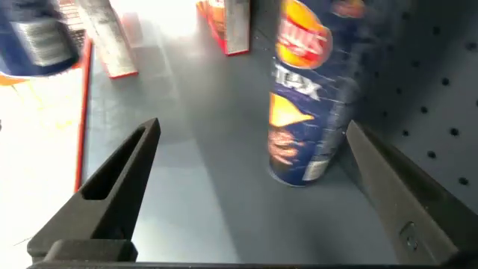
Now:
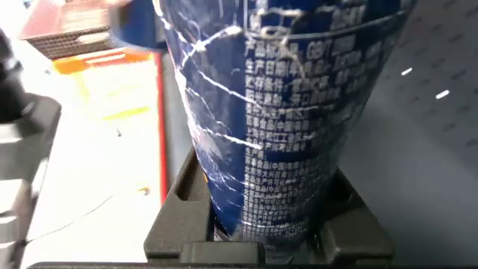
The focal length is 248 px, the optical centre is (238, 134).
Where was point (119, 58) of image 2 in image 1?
hidden
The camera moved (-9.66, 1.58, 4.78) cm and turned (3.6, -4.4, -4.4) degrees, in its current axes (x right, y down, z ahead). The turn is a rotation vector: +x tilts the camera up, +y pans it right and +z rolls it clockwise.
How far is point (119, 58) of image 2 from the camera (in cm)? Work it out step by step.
Match in image 1: hidden, so can't triangulate
Depth ≈ 70.5 cm
